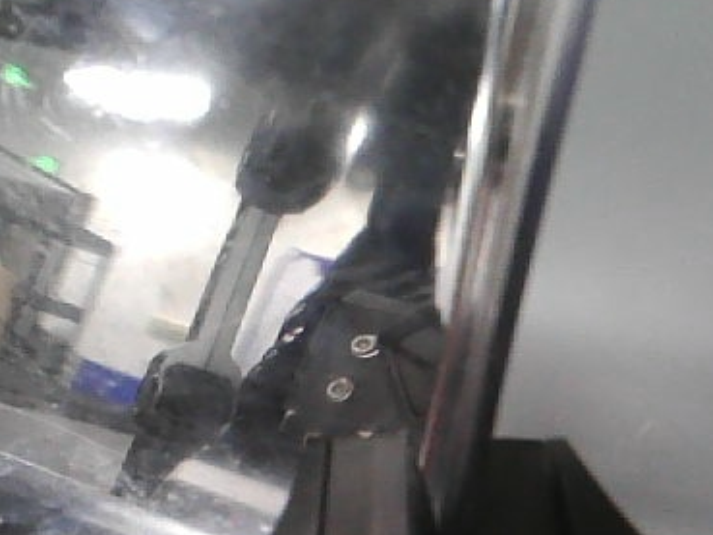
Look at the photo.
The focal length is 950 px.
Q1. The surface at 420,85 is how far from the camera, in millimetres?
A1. It's about 165 mm away.

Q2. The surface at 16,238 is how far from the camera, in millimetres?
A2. It's about 204 mm away.

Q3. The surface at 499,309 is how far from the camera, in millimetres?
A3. It's about 112 mm away.

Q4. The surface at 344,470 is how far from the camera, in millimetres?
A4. It's about 100 mm away.

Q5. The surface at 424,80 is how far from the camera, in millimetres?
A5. It's about 164 mm away.

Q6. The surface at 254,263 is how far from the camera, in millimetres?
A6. It's about 169 mm away.

